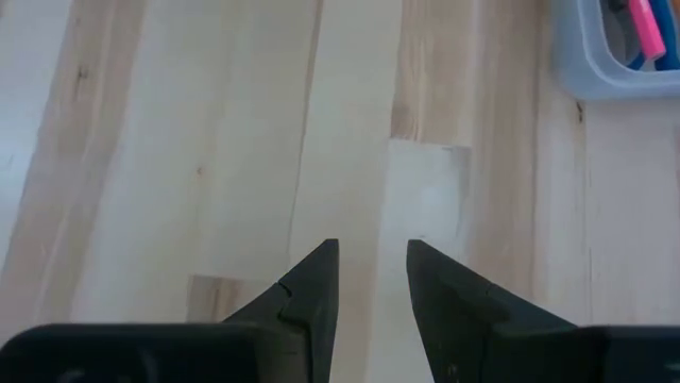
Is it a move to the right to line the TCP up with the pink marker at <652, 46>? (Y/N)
Y.
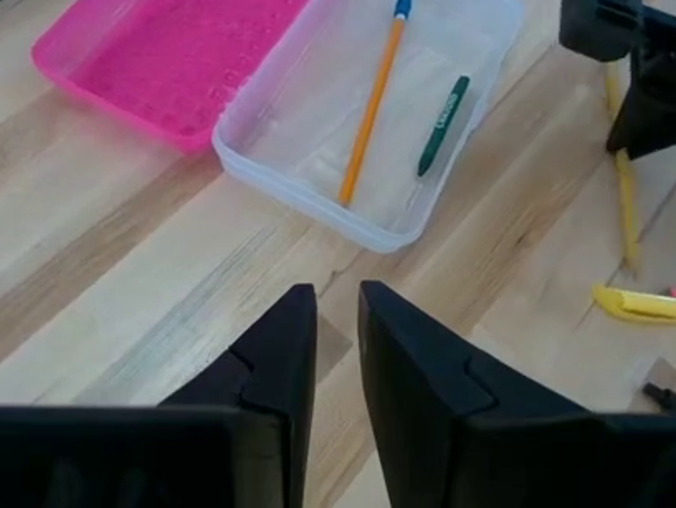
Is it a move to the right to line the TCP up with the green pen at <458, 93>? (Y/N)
Y.
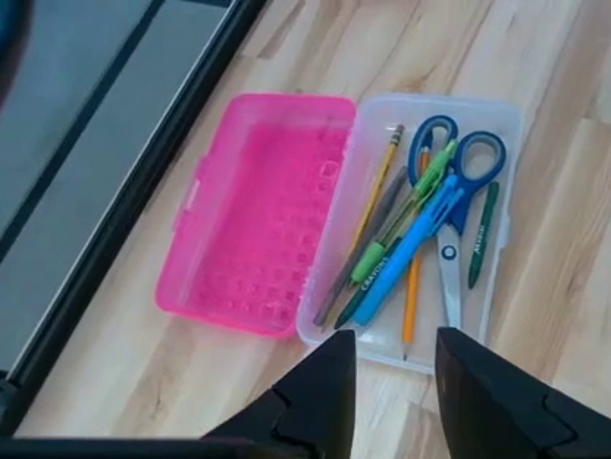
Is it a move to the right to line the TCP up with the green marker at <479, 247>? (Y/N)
Y.
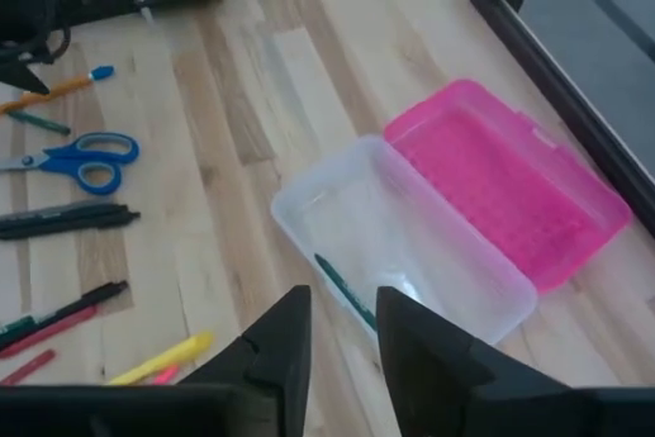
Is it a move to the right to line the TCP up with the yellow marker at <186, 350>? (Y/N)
N.
